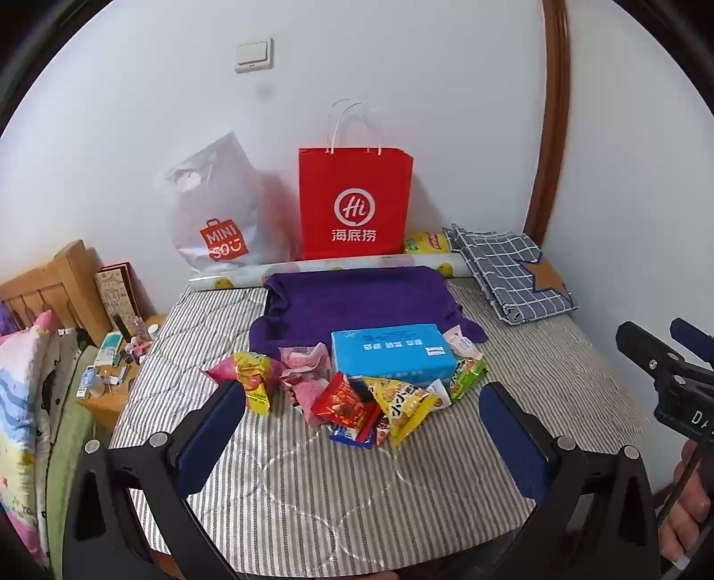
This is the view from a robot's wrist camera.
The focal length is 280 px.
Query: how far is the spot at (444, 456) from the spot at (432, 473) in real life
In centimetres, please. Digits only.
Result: 3
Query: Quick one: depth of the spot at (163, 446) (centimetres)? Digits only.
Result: 6
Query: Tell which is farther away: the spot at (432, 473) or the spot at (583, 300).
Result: spot at (583, 300)
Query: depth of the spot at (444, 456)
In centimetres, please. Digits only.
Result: 28
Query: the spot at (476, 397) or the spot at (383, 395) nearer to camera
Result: spot at (383, 395)
